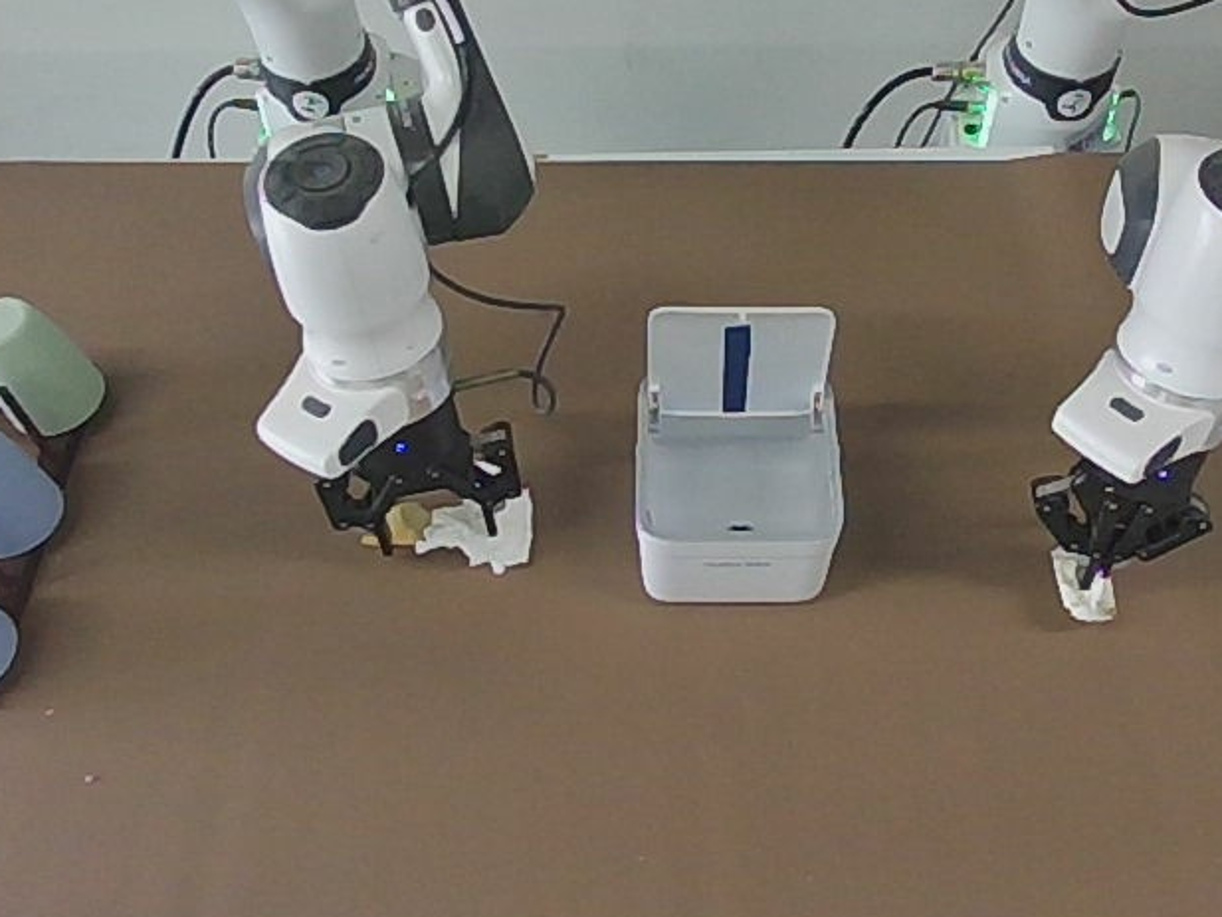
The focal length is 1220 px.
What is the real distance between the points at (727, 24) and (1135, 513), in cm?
124.8
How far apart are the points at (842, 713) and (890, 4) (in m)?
1.28
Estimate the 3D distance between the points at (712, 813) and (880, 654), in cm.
17.7
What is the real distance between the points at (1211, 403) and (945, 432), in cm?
32.8
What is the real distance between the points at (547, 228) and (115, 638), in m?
0.53
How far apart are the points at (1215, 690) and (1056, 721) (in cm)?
12.7
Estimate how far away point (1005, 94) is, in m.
1.35
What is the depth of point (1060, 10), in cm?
123.1
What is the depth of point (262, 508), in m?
1.00
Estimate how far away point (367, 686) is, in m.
0.91
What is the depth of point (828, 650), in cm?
93.5
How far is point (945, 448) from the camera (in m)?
1.05
